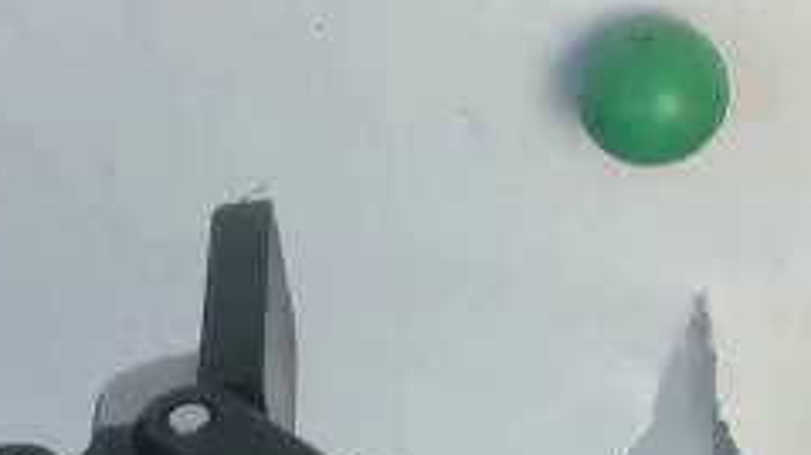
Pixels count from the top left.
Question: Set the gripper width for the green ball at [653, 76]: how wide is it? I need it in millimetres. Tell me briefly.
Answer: A gripper closing on the green ball at [653, 76] needs an opening of about 42mm.

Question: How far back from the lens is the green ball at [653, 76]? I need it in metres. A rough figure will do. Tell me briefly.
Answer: The camera sees the green ball at [653, 76] at a depth of 0.59m.

